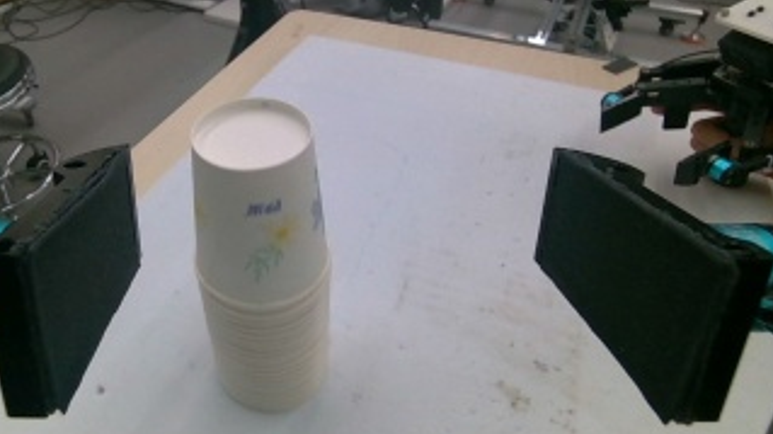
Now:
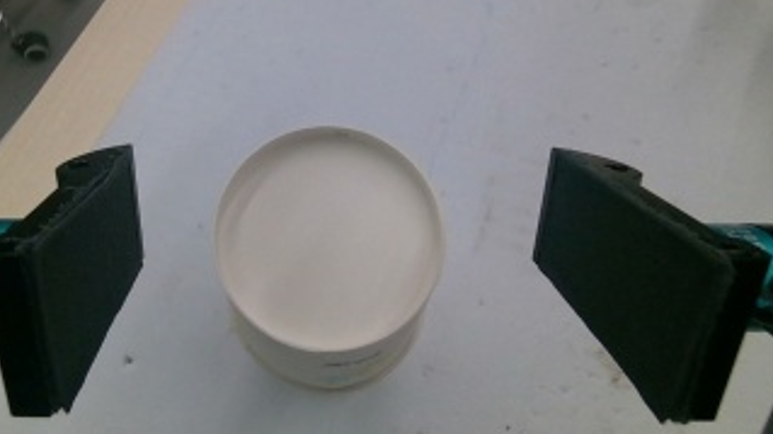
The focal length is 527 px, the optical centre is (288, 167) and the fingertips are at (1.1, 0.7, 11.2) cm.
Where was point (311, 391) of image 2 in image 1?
[255, 412]
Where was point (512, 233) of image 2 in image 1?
[425, 298]
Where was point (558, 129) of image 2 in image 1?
[457, 231]
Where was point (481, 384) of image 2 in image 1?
[401, 408]
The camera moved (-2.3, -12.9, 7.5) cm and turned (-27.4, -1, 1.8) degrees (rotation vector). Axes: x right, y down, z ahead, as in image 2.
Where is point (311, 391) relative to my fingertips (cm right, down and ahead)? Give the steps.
Same point in image 1: (255, 412)
Lens distortion: small
Without the rotation = (255, 412) rotated by (27.4, 1, -1.8) degrees = (270, 145)
Disparity in y = 145 − 391 = -246 px
Pixels from centre = 145 − 167 = -22 px
Depth = (focal length × move down − pixels from centre × move ahead) ÷ disparity = (527 × (-12.9) − (-22) × 7.5) ÷ (-246) = (-6798.3 − (-165)) ÷ (-246) = -6633.3 ÷ (-246) = 27.0 cm
Right of the camera = (x − centre x) × depth ÷ focal length = (311 − 288) × 27.0 ÷ 527 = 1.2 cm
Down from the camera = (y − centre y) × depth ÷ focal length = (391 − 167) × 27.0 ÷ 527 = 11.5 cm
Offset = (right, down, depth) − fingertips = (1.2, 11.5, 27.0) − (1.1, 0.7, 11.2) = (0.1, 10.8, 15.8) cm
Is that point where the fingertips would close? no
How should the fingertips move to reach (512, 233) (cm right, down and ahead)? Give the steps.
Same point in image 1: (425, 298)
Lens distortion: small
Without the rotation = (425, 298) rotated by (27.4, 1, -1.8) degrees = (435, 36)
Disparity in y = 36 − 233 = -197 px
Pixels from centre = 36 − 167 = -131 px
Depth = (focal length × move down − pixels from centre × move ahead) ÷ disparity = (527 × (-12.9) − (-131) × 7.5) ÷ (-197) = (-6798.3 − (-982.5)) ÷ (-197) = -5815.8 ÷ (-197) = 29.5 cm
Right of the camera = (x − centre x) × depth ÷ focal length = (512 − 288) × 29.5 ÷ 527 = 12.5 cm
Down from the camera = (y − centre y) × depth ÷ focal length = (233 − 167) × 29.5 ÷ 527 = 3.7 cm
Offset = (right, down, depth) − fingertips = (12.5, 3.7, 29.5) − (1.1, 0.7, 11.2) = (11.4, 3.0, 18.3) cm
Is that point where the fingertips would close? no
